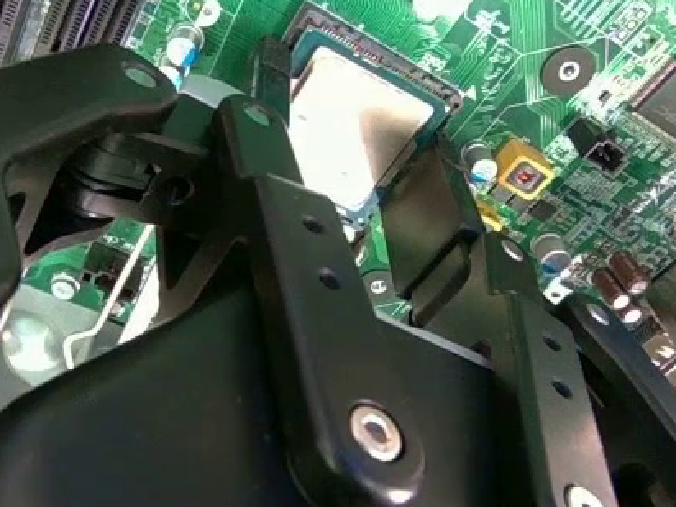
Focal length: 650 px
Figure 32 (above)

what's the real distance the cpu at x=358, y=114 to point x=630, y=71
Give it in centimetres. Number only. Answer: 6.3
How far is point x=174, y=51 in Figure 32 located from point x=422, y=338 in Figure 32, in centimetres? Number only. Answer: 7.9
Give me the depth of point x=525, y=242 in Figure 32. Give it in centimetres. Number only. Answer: 17.8
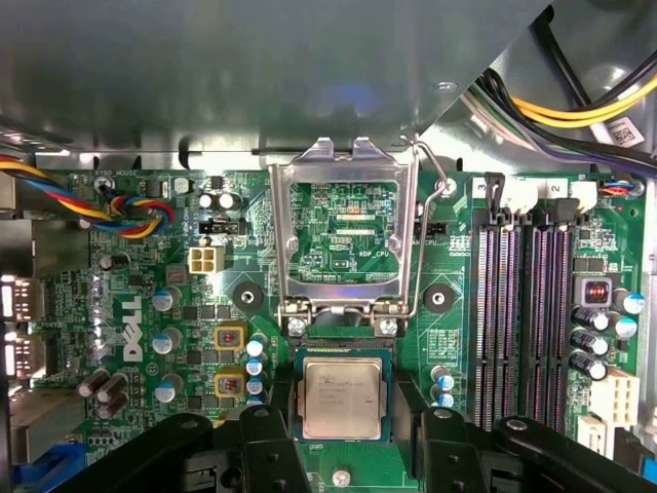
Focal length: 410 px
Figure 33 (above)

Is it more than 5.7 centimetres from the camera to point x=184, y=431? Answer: yes
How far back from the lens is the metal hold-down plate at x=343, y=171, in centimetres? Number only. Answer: 13.3
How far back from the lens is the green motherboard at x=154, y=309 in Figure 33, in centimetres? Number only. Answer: 16.1
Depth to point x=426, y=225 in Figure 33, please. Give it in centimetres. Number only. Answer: 14.4
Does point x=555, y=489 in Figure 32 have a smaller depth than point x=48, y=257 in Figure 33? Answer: yes
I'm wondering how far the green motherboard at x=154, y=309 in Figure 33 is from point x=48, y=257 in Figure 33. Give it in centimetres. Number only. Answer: 4.1
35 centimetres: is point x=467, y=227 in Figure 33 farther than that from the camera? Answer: no
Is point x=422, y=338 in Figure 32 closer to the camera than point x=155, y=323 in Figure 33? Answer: yes
